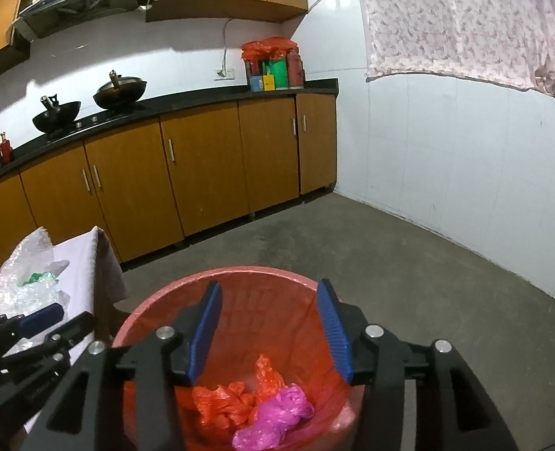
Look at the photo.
Query: checking depth order, the spot at pixel (105,144) or the spot at pixel (439,236) nearer the camera? Answer in JSON.
Result: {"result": "spot at pixel (105,144)"}
Query: What's the difference between how far the spot at pixel (449,127) is and how far the spot at pixel (344,315) is from the camera (m)? Answer in JSON.
Result: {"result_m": 0.872}
Query: what is distance of the spot at pixel (82,334) to the camera
Give it in m. Answer in JSON.
Result: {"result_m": 0.122}
Query: Say whether the spot at pixel (227,70) is located less than 0.74 meters from the camera that shot this. Answer in JSON.
Result: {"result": false}
Query: the camera and the spot at pixel (117,366) more than 0.023 meters apart? Answer in JSON.
Result: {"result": true}
Query: How long would a straight line from the spot at pixel (82,334) to the spot at pixel (227,70) be (m)? Answer in JSON.
Result: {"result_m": 1.902}
